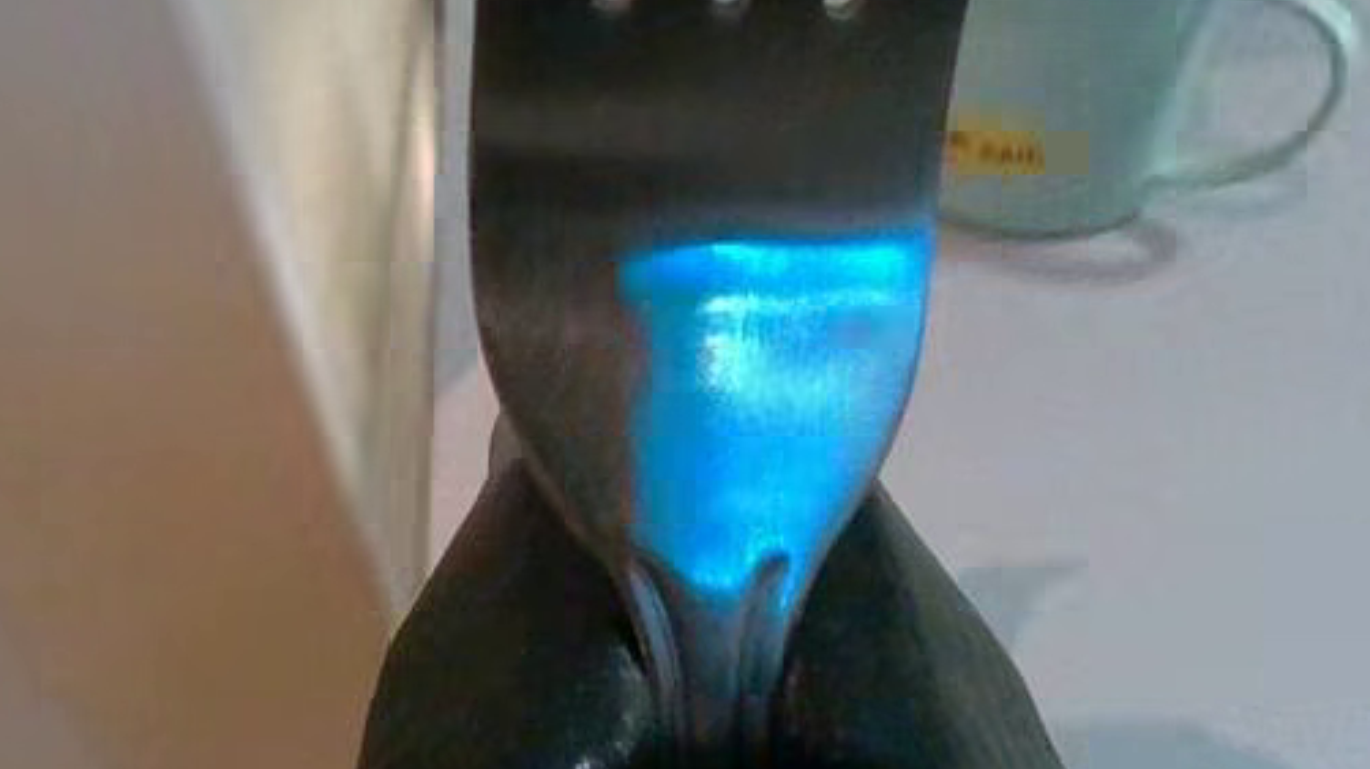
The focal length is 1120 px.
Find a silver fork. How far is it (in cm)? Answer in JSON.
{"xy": [702, 170], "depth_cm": 7.6}
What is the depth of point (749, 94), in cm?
7.7
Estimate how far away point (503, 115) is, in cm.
7.5
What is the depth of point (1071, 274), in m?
0.302
